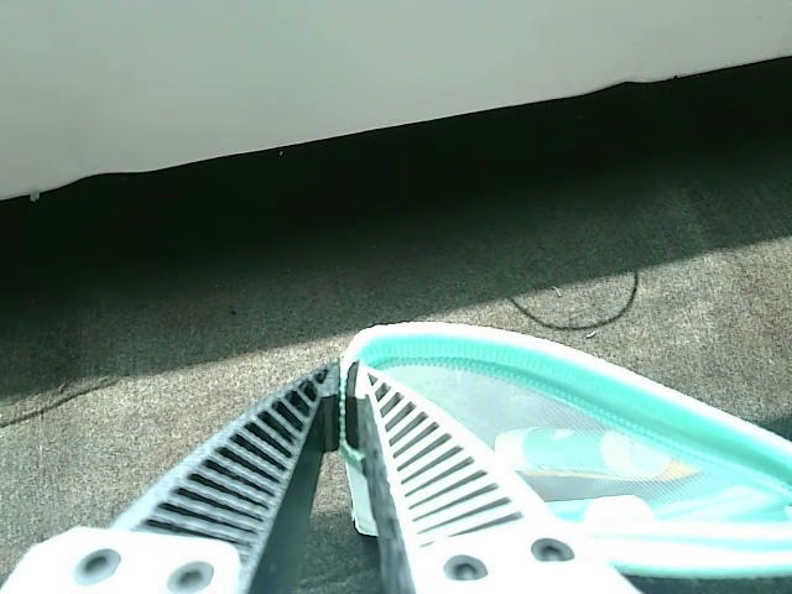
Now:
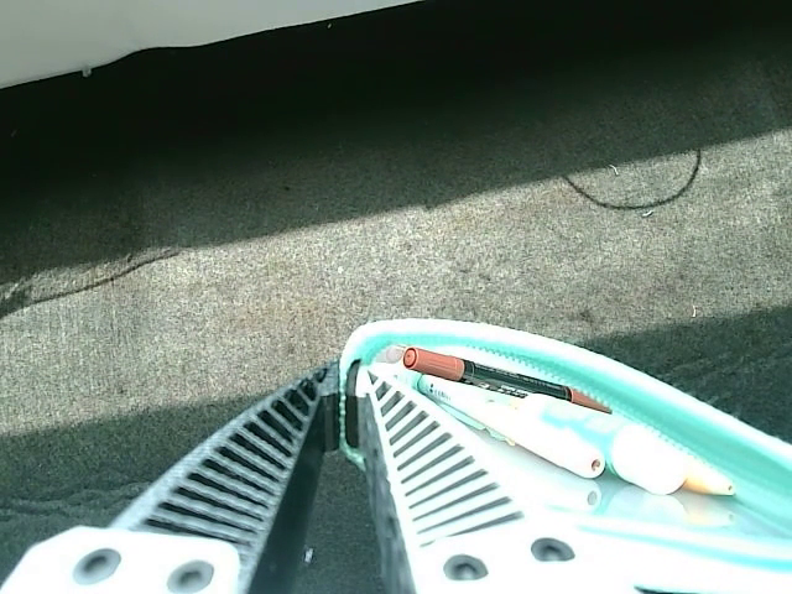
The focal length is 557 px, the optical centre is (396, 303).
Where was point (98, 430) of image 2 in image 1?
hidden
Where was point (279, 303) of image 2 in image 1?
hidden
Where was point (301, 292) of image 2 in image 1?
hidden
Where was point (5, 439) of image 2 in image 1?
out of view
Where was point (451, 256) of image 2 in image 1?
hidden
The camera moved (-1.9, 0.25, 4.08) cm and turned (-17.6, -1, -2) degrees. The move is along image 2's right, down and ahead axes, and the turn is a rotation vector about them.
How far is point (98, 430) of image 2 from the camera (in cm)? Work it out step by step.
In image 1: hidden, so can't triangulate
Depth ≈ 23.5 cm
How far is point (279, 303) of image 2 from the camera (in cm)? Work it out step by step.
In image 1: hidden, so can't triangulate
Depth ≈ 23.6 cm
